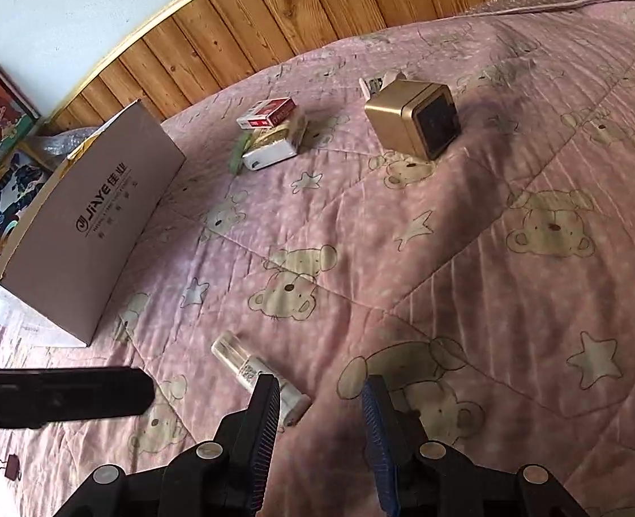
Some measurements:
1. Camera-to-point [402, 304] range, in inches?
6.4
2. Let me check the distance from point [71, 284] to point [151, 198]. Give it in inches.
6.3
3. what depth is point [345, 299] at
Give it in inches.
7.8
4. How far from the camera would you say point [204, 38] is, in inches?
22.5
